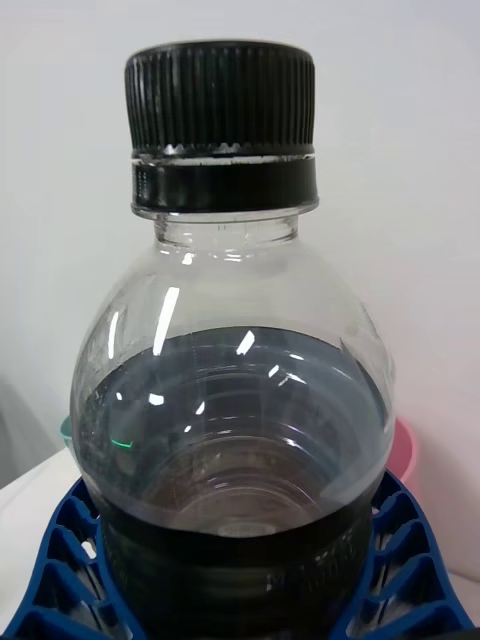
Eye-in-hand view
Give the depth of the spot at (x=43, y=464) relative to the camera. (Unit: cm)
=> 96.8 centimetres
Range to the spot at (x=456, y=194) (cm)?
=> 29.1 centimetres
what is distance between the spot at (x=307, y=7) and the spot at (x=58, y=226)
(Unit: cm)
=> 50.8 centimetres
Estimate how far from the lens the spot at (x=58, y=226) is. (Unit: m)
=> 0.655 metres
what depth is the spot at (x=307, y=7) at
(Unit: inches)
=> 11.7 inches
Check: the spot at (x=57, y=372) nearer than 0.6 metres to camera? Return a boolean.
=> false
